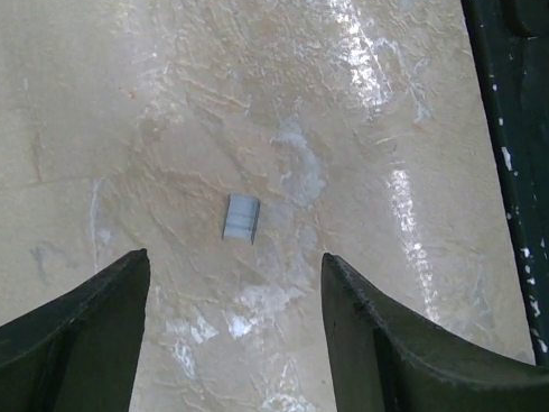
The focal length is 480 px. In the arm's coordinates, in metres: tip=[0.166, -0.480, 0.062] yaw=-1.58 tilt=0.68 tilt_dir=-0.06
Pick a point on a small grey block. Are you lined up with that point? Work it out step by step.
Small grey block: at (244, 204)
Spot straight below the gripper: (234, 227)
Gap right in the image ≈ 0.004 m
Gap up in the image ≈ 0.009 m
Image right, in the arm's axes = (cos(yaw), sin(yaw)) = (cos(-1.58), sin(-1.58)) = (-0.009, -1.000)
Image up, in the arm's axes = (-sin(yaw), cos(yaw)) = (1.000, -0.009)
Move = gap right × image right + gap up × image up = 0.004 × (-0.009, -1.000) + 0.009 × (1.000, -0.009) = (0.009, -0.004) m
New position = tip + move = (0.166, -0.480) + (0.009, -0.004) = (0.175, -0.484) m
Length of the move = √(0.009² + (-0.004)²) = 0.010 m
Lined up (within 0.02 m)? 0.010 < 0.02, so yes
